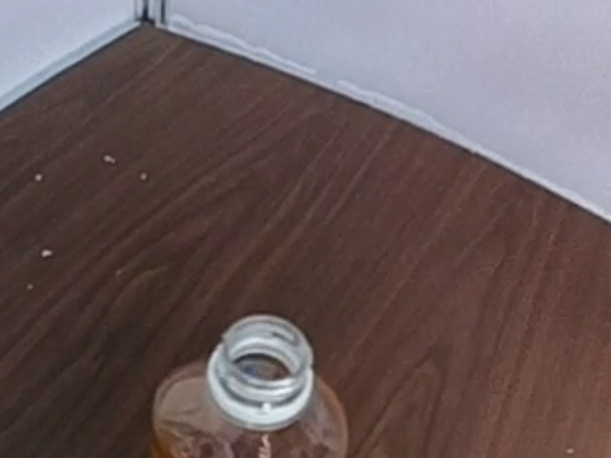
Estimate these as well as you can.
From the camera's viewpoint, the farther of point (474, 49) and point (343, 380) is point (474, 49).
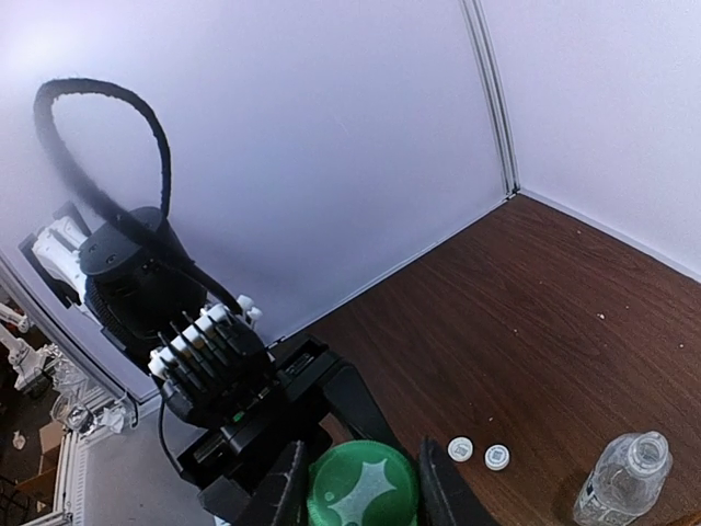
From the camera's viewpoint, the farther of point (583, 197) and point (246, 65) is point (583, 197).
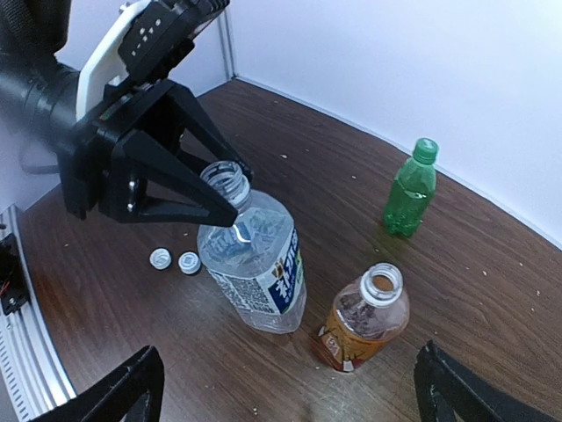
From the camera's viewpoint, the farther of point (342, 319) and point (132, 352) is point (132, 352).
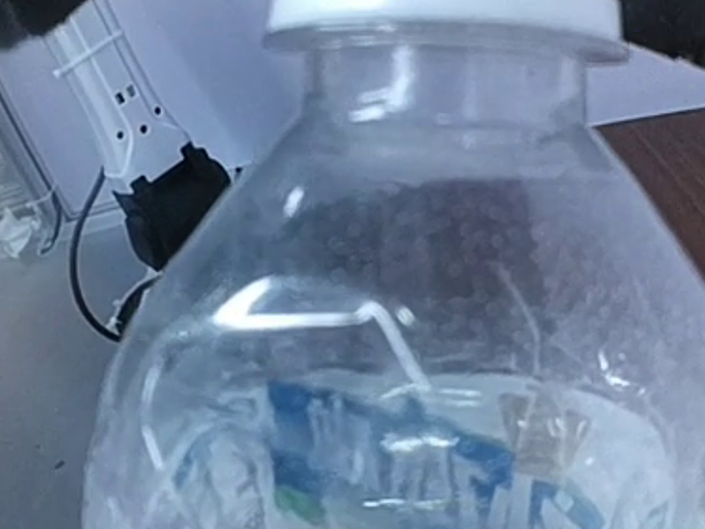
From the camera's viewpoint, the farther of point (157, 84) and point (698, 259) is point (157, 84).
